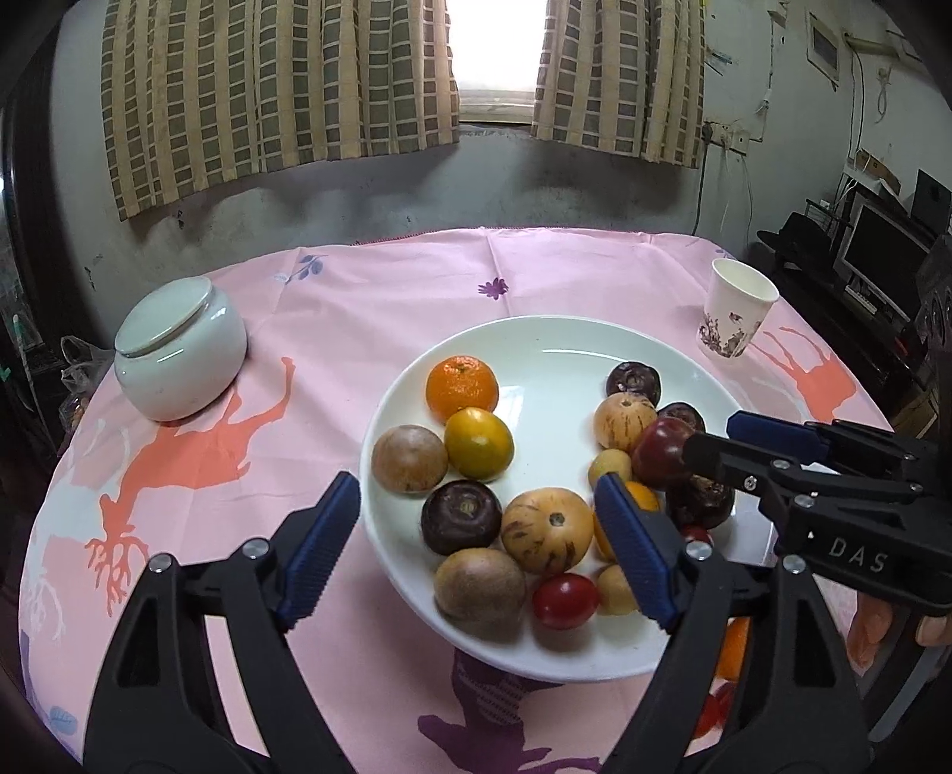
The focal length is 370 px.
Operator: Going left to right through the image, is the white lidded jar the first of the white lidded jar and the yellow-green citrus you would count?
Robot: Yes
Operator: Someone told to hand over the right one of the dark purple fruit seen at x=462, y=517 and the dark red plum, as seen in this photo, gives the dark purple fruit seen at x=462, y=517. Was that wrong?
Robot: Yes
Operator: If the printed paper cup's image x-coordinate (increasing rightward) were mistakenly reported using the mandarin seen at x=462, y=387's, would the value be too large or too small?
Robot: Too small
Operator: When the wrist drifts right in the image from above the dark red plum, is it going toward or away from the dark purple fruit seen at x=462, y=517?
Robot: Away from
Operator: Is it true that the white lidded jar is anywhere but the right half of the image?
Robot: Yes
Operator: After the wrist spins the camera half a turn around its viewing axis, where would the mandarin seen at x=462, y=387 be relative to the printed paper cup: right or left?
Robot: Right
